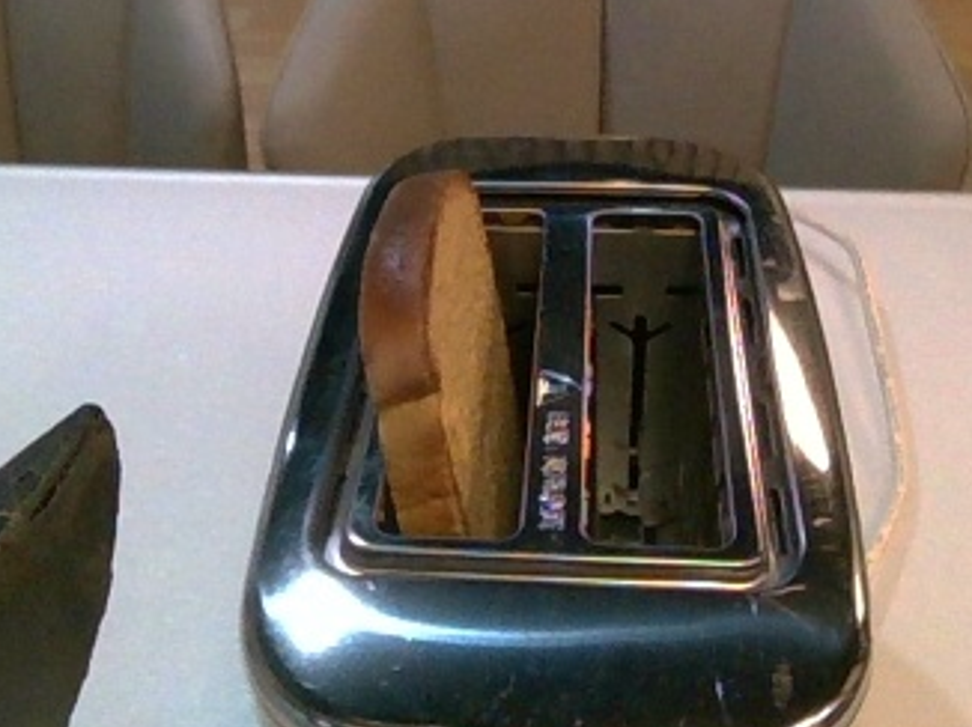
The distance from the gripper fingertips to the bread at (439, 356) is what? Use metres. Number only.

0.214

The gripper tips — how far from the toaster at (567, 651)? Use metres. Number only.

0.189

